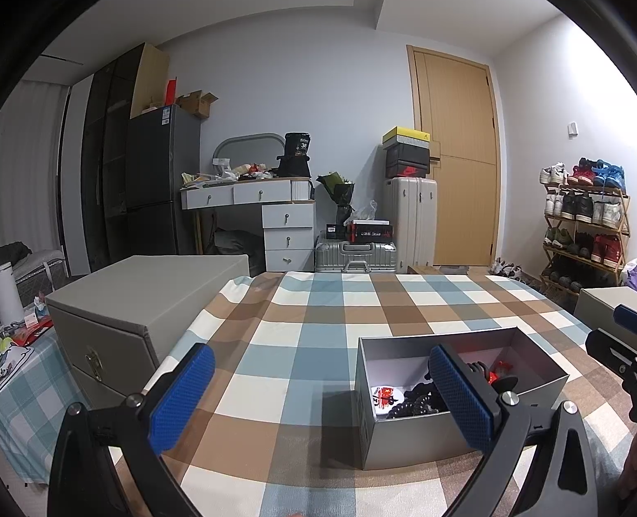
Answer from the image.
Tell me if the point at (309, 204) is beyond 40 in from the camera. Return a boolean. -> True
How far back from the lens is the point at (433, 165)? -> 191.6 cm.
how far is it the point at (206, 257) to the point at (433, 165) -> 200.1 cm.
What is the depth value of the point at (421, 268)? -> 152.2 cm.
